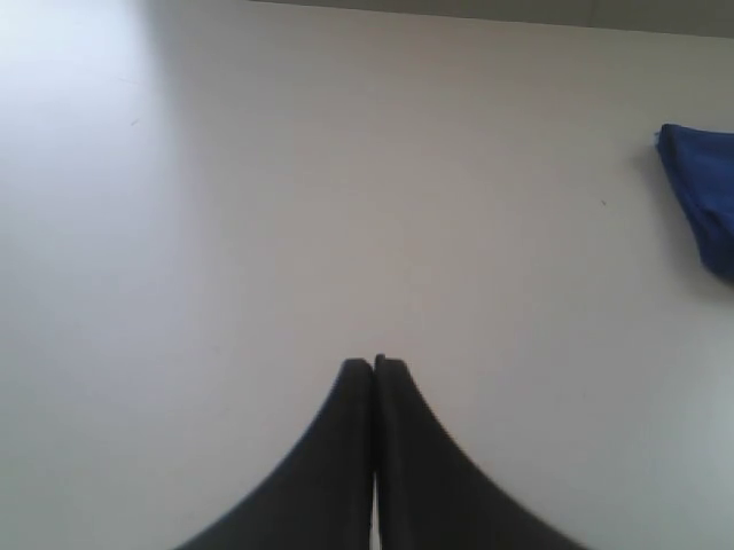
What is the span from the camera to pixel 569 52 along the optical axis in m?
0.627

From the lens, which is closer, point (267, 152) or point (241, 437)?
point (241, 437)

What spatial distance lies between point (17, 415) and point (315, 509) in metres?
0.243

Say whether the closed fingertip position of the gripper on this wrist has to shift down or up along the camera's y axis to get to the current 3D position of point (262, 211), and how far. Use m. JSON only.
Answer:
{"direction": "up", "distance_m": 0.058}

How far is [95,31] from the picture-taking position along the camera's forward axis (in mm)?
613

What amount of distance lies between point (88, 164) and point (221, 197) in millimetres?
107

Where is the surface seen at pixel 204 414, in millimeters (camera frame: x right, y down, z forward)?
(-73, 75, 258)

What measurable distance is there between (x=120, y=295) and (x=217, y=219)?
0.081 meters

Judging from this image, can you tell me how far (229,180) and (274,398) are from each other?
191 mm

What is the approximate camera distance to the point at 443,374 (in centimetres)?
28.0

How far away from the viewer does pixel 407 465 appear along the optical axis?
0.253 feet

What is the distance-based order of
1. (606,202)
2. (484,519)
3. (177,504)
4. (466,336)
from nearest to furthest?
1. (484,519)
2. (177,504)
3. (466,336)
4. (606,202)

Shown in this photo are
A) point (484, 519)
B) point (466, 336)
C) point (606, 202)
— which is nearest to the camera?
point (484, 519)

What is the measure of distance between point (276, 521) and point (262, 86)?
50.8cm

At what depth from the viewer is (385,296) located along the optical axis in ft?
1.055

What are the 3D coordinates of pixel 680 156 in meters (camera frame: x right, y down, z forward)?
(0.232, -0.069, 0.419)

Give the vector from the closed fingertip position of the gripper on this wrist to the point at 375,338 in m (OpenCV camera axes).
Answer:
(0.004, 0.015, 0.177)

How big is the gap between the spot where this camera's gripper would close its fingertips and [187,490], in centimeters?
14.8

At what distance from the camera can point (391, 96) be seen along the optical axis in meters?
0.522

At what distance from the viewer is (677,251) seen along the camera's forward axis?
361 millimetres

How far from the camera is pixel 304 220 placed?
372 millimetres

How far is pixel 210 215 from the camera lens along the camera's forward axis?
0.371 metres

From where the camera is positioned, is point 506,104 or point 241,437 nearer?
point 241,437

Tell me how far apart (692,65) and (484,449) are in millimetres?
538

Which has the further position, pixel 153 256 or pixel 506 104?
pixel 506 104

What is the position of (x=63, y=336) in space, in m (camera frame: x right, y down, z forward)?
(-0.153, 0.044, 0.290)

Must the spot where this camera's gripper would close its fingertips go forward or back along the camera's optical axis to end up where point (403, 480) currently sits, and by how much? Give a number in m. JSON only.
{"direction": "back", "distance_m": 0.046}
